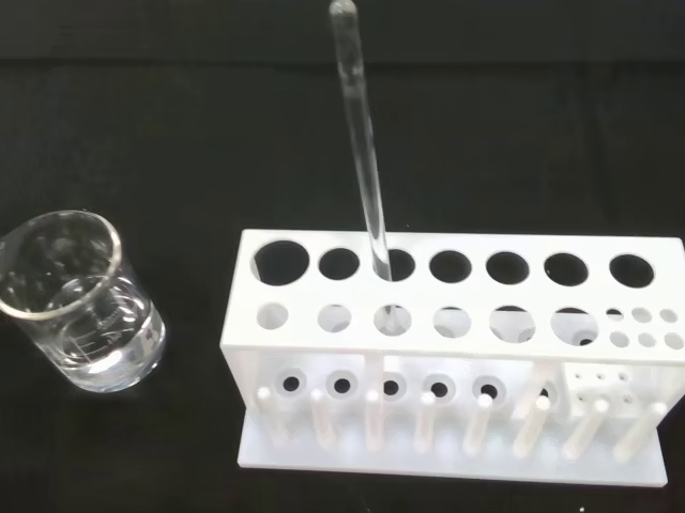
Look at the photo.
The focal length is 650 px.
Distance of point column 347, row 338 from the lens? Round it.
31 centimeters.
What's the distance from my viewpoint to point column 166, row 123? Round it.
53 centimeters.
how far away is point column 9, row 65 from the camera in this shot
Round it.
58 centimeters.
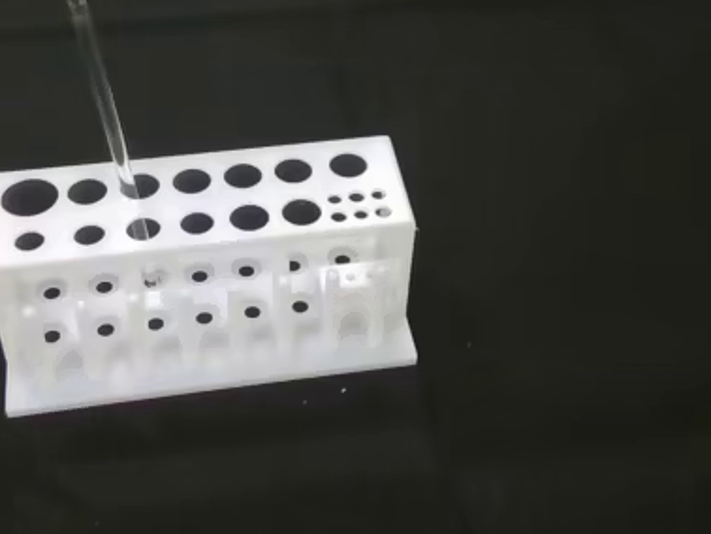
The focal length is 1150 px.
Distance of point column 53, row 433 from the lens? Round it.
63 centimeters.
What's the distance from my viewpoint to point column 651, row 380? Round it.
67 centimeters.
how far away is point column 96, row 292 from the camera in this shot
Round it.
62 centimeters.
